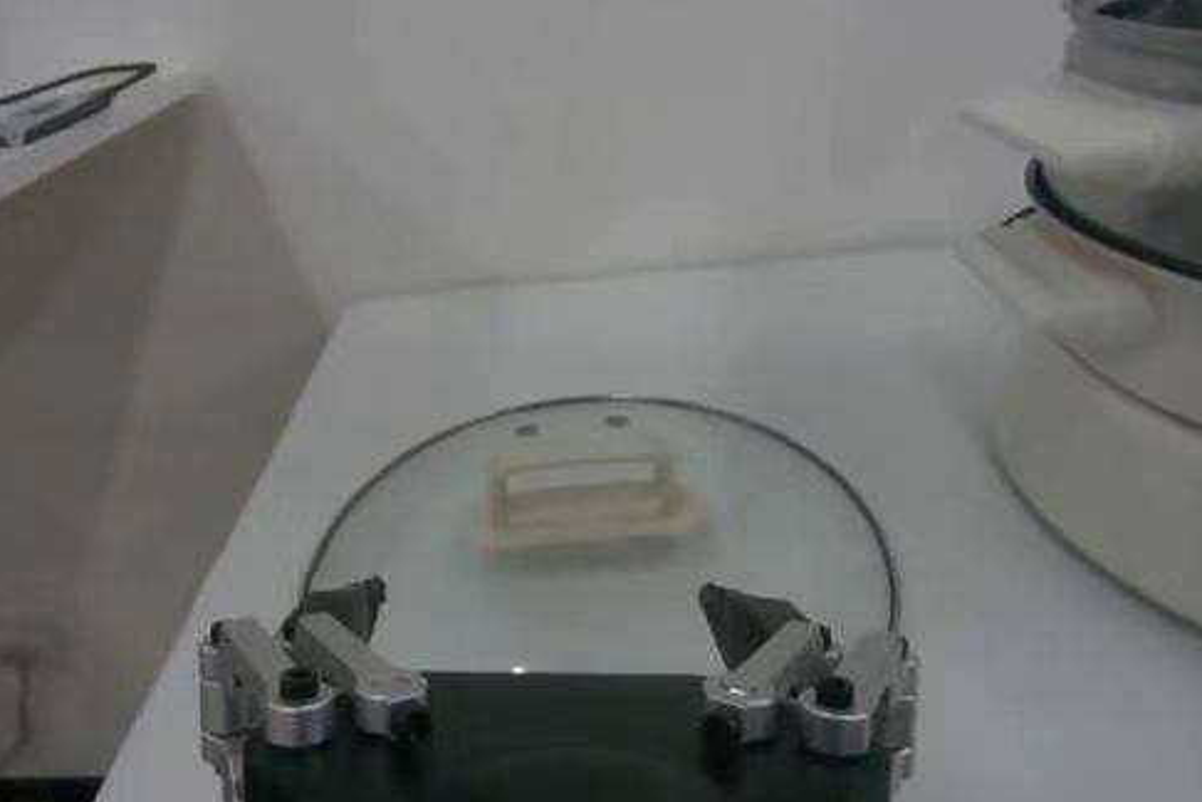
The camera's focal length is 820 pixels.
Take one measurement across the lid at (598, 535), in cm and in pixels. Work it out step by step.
True size ≈ 28.3 cm
Edges: (327, 535), (881, 535)
Size in the image = 881 − 327 = 554 px
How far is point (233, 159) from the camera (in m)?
0.665
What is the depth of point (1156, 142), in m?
0.257
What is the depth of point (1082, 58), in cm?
31.1
